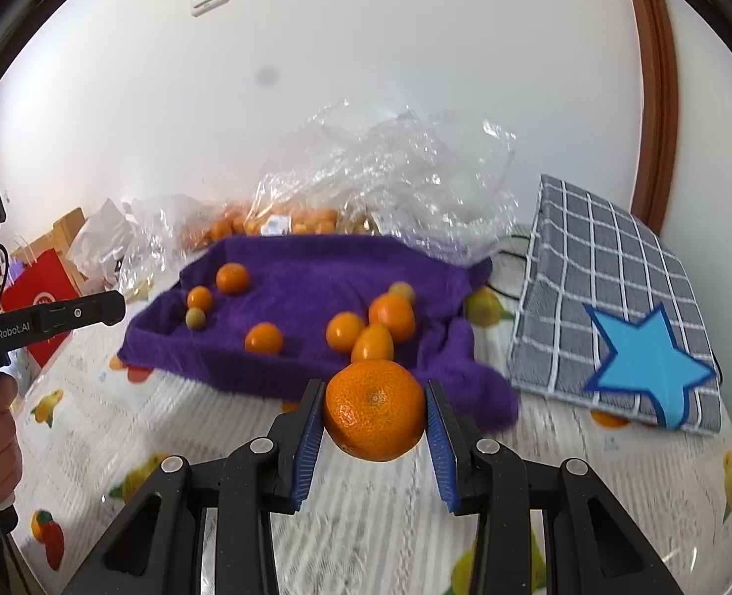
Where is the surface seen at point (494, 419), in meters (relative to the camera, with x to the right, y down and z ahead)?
(0.088, 0.083, 0.184)

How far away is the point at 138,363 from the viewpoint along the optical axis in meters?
0.259

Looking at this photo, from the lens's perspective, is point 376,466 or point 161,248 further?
point 161,248

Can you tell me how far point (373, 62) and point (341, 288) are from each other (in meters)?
0.377

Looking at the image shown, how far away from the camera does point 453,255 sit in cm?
30.5

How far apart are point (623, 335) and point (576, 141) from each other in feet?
1.205

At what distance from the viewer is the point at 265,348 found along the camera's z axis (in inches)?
9.46

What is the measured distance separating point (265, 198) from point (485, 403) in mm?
454

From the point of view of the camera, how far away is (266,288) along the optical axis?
347 mm

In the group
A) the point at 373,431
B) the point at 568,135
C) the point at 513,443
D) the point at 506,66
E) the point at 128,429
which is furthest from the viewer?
the point at 568,135

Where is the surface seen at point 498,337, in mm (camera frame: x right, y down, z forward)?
(123, 36, 261)

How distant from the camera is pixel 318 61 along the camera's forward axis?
15.51 inches

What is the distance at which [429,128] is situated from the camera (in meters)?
0.262

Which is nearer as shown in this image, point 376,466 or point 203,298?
point 376,466

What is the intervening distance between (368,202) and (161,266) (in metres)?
0.341

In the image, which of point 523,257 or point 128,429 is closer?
point 128,429

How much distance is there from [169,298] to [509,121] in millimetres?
553

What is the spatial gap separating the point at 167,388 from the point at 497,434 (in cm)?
29.0

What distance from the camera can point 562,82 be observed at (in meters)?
0.325

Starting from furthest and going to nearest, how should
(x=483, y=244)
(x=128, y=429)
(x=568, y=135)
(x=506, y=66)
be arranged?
(x=568, y=135)
(x=506, y=66)
(x=483, y=244)
(x=128, y=429)

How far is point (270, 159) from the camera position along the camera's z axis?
46.1 centimetres

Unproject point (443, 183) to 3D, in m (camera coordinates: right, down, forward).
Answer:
(0.093, -0.140, 0.347)

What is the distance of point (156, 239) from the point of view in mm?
411
